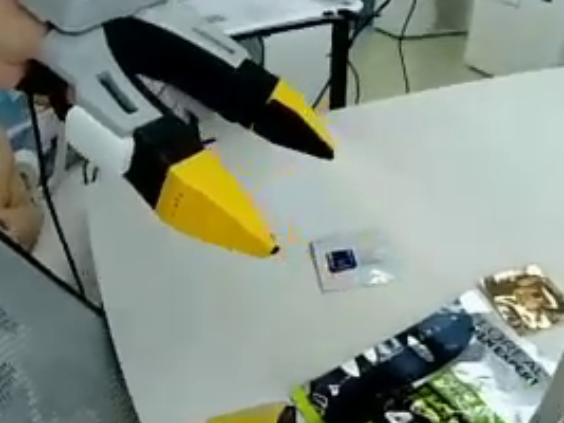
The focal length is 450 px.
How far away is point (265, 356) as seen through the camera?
29.7 centimetres

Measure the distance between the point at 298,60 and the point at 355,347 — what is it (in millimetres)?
2014

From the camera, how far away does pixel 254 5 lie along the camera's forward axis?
2.101ft

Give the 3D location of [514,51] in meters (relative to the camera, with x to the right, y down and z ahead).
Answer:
(1.406, -1.036, 2.417)

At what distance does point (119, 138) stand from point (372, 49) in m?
3.38

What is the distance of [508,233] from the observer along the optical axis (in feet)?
1.22

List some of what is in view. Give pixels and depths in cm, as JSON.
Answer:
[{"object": "smaller sachet", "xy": [349, 259], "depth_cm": 36.7}, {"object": "flat packet", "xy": [436, 419], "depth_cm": 23.7}, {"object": "small sachet", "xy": [529, 299], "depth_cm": 30.5}]

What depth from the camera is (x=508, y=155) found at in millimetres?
488

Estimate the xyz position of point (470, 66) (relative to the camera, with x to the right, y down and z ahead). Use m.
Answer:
(1.281, -1.046, 2.849)

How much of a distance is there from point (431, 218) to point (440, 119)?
23.3 centimetres

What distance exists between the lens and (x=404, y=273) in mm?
346

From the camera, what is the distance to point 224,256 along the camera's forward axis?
1.255 feet

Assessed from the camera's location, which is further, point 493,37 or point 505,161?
point 493,37

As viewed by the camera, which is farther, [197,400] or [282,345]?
[282,345]

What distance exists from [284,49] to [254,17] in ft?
5.25

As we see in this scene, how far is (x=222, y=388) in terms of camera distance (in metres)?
0.28

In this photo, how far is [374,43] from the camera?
338.8 cm

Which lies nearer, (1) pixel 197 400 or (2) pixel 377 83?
(1) pixel 197 400
